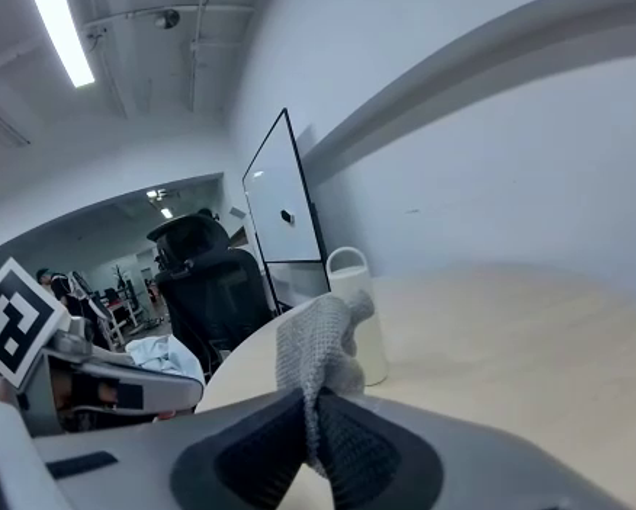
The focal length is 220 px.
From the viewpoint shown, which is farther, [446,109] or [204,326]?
[204,326]

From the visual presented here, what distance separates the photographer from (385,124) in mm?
941

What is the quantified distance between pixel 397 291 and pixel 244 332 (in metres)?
0.587

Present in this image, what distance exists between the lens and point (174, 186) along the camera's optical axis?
2.731 metres

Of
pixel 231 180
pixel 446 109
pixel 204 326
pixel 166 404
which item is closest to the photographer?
pixel 166 404

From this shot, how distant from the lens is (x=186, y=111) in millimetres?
2599

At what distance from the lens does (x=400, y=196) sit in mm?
998

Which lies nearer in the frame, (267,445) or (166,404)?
(267,445)

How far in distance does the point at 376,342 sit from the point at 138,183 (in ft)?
10.865

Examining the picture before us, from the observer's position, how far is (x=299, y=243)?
1404mm

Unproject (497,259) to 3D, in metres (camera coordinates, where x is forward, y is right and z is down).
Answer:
(0.669, 0.646, -0.001)

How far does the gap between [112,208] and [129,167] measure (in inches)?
76.77

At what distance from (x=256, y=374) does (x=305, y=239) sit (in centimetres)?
98.0

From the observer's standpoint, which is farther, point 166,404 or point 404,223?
point 404,223

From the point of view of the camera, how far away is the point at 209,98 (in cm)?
252.9

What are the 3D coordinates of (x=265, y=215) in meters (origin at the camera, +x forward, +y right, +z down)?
(1.850, -0.452, -0.342)

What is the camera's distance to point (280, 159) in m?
1.322

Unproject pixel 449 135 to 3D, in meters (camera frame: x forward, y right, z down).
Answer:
(0.710, 0.484, -0.452)

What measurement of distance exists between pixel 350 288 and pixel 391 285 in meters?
0.519

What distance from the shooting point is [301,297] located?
2398 millimetres

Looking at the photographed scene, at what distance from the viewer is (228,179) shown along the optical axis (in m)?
2.901

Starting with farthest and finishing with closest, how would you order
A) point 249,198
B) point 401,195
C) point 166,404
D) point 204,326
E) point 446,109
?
point 249,198
point 401,195
point 204,326
point 446,109
point 166,404

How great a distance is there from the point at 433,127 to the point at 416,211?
35.9 cm
